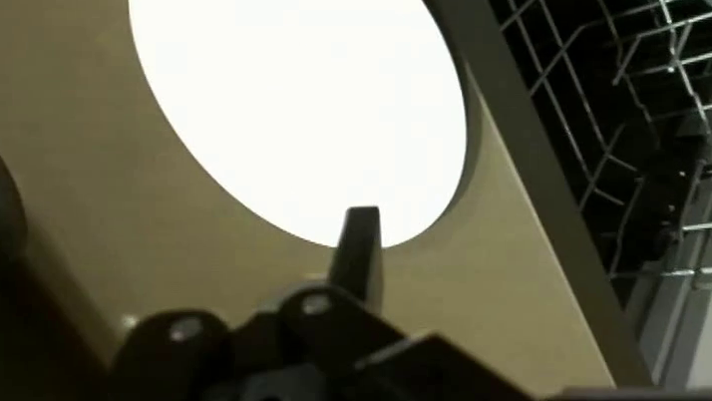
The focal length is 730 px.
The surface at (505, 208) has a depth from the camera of 35.7cm.
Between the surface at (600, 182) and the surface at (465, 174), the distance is 28.9cm.
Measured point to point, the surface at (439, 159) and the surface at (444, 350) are 25.5cm apart.
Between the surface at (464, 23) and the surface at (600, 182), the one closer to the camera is the surface at (464, 23).
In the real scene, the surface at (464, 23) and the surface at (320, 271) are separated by 21.0cm, point to point.
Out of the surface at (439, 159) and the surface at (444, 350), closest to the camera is the surface at (444, 350).
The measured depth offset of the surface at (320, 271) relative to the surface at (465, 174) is 12.8cm.
